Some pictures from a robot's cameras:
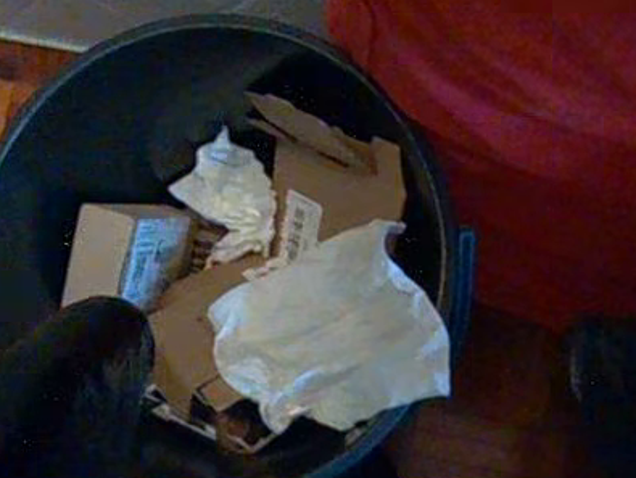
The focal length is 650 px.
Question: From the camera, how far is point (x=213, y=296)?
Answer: The depth is 20.1 in.

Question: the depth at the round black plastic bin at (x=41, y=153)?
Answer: Looks like 16.7 in.

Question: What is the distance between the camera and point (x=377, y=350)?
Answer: It's about 15.1 in away.

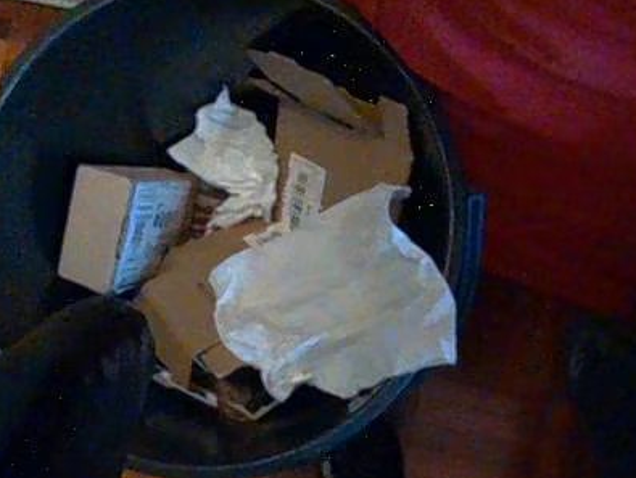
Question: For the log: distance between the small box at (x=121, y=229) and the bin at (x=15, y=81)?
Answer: Straight line: 4.5 in.

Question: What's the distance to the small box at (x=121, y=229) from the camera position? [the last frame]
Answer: I'd estimate 17.8 in.

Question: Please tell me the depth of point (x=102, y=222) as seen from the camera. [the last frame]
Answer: It's 17.9 in away.

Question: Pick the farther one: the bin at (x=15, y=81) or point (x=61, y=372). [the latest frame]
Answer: The bin at (x=15, y=81) is farther.

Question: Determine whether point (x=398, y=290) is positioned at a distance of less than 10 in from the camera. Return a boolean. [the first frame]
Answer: false

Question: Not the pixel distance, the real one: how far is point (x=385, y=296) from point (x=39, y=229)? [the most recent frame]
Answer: It's about 9.5 in.

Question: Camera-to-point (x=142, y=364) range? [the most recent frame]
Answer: I'd estimate 3.7 in.

